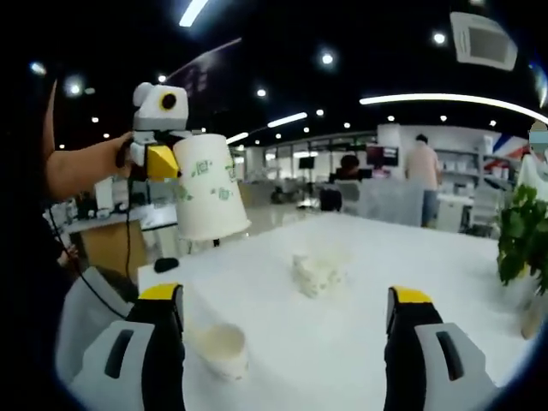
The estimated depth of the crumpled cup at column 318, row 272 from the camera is 380 mm.
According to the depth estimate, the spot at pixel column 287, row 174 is 6187 mm from the camera.
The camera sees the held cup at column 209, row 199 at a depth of 128 mm.
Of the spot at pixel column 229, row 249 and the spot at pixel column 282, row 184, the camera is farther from the spot at pixel column 282, row 184.
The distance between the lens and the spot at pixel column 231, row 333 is 198 mm.
